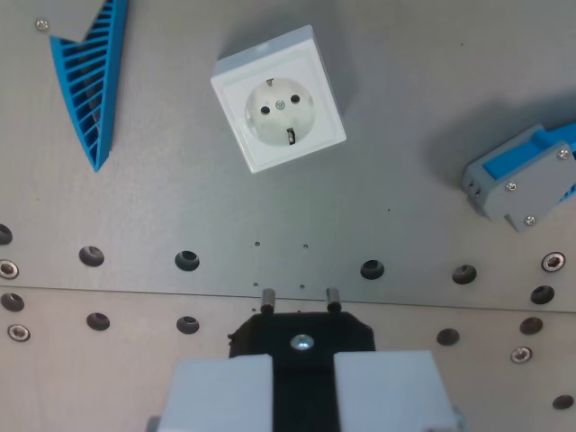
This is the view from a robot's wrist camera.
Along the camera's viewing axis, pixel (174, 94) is 0.353 m out.
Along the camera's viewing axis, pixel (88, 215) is 0.393 m out.
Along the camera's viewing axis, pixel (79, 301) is 0.429 m out.
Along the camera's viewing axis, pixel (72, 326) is 0.440 m out.
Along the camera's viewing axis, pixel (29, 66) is 0.344 m out.
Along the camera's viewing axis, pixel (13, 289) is 0.424 m out.
